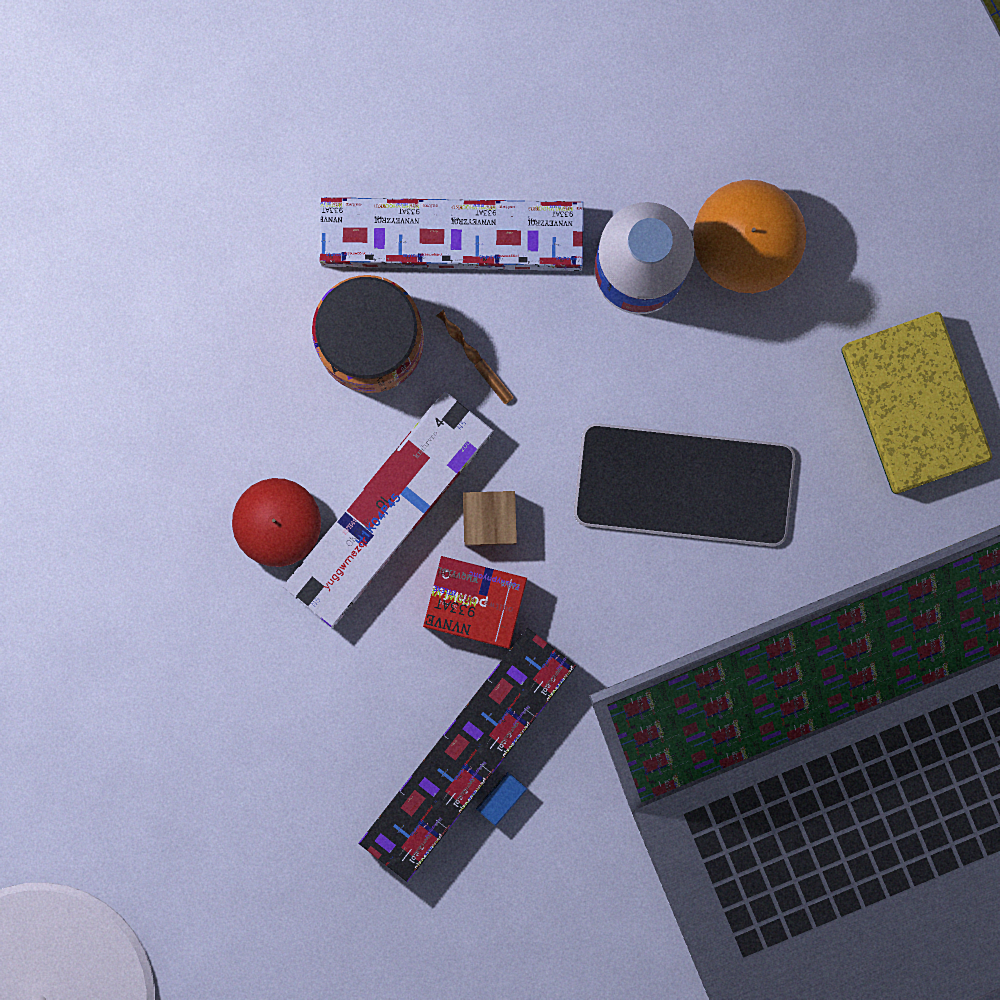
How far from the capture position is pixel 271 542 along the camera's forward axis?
2738mm

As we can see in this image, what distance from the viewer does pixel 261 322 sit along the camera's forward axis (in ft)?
9.19

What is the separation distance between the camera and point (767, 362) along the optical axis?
2.80 metres

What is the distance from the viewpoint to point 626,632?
2.79 meters

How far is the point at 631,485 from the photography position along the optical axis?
2788 millimetres

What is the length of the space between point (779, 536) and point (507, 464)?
7.99 inches

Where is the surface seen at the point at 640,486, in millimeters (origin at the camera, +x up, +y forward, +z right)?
(10, 2788, 101)

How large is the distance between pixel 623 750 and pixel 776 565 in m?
0.21

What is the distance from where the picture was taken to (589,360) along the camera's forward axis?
2800 mm

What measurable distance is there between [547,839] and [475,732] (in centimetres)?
10.1

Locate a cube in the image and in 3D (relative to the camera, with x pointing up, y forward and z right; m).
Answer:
(489, 518), at (-0.013, 2.758, -0.007)

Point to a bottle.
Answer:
[643, 257]

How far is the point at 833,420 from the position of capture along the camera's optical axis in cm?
279.9

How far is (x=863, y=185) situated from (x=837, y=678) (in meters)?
0.37

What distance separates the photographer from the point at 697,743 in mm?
2712

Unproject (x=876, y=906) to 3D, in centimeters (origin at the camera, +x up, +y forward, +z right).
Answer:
(-29.1, 277.2, 27.0)
